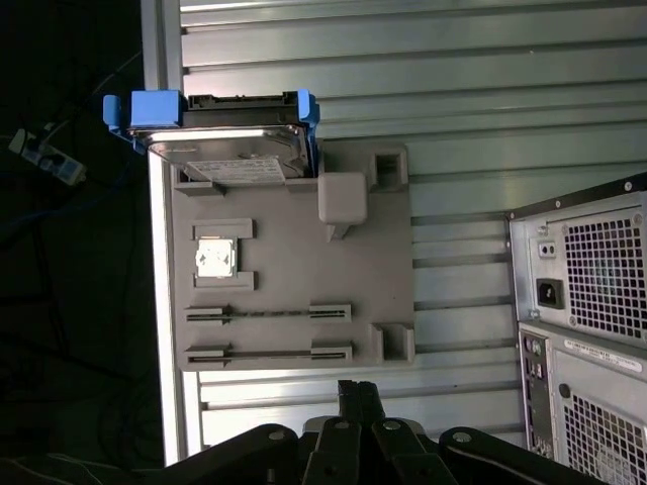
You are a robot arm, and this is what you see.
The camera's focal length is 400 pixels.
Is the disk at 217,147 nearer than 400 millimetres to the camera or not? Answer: Yes
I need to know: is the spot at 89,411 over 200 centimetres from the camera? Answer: No
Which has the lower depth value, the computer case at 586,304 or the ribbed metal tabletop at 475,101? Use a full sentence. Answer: Between the ribbed metal tabletop at 475,101 and the computer case at 586,304, the nearer to the camera turns out to be the computer case.
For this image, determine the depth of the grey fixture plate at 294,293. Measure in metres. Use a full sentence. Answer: The grey fixture plate at 294,293 appears at a camera distance of 0.367 metres.
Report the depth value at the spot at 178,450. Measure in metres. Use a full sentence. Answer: From the viewpoint of this photo, the spot at 178,450 is 0.368 metres away.
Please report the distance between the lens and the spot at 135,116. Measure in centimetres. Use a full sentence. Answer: In camera coordinates, the spot at 135,116 has a depth of 21.7 centimetres.
